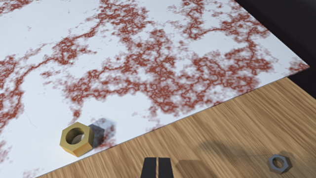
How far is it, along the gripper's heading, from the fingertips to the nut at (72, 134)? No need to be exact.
3 cm or so.
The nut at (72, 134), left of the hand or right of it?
Pretty sure it's left.
